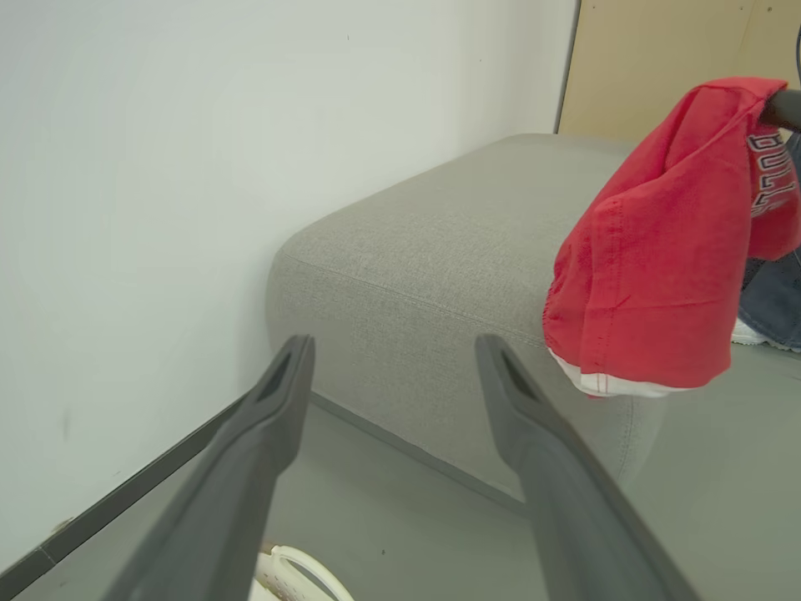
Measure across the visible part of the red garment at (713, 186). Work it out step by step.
True size ~ 19.9 cm
Edge pixels: (606, 373), (775, 80)
Apparent size = sqrt((775 - 606)**2 + (373 - 80)**2) = 338 px
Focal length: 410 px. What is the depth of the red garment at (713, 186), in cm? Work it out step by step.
Depth = focal length * true size / apparent size = 410 * 19.9 / 338 = 24.1 cm
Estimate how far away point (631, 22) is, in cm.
139.5
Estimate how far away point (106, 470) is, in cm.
56.4
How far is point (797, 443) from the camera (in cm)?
70.3
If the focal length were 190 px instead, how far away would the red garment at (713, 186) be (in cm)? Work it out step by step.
Depth = focal length * true size / apparent size = 190 * 19.9 / 338 = 11.2 cm
